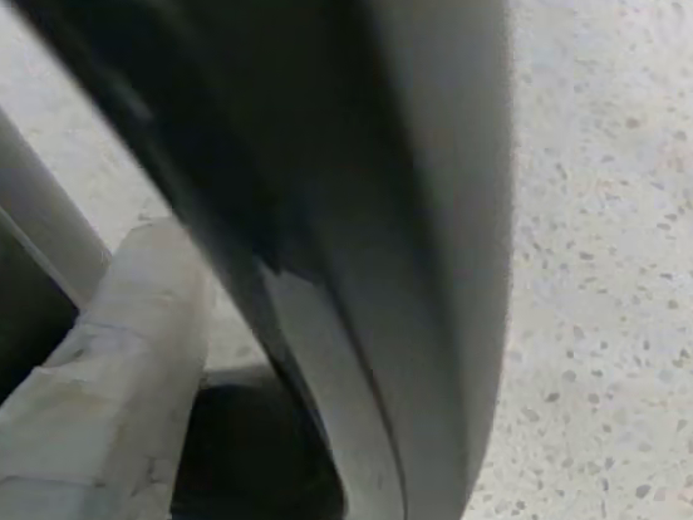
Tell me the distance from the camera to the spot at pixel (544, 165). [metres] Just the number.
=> 0.222
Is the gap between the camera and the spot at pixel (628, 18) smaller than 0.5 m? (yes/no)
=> yes
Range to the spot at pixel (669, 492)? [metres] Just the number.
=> 0.181
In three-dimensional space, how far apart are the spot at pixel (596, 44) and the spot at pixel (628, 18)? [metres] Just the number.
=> 0.014
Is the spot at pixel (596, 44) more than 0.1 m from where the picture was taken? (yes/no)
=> yes
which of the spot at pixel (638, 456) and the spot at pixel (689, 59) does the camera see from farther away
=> spot at pixel (689, 59)
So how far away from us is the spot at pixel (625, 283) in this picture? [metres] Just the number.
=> 0.205
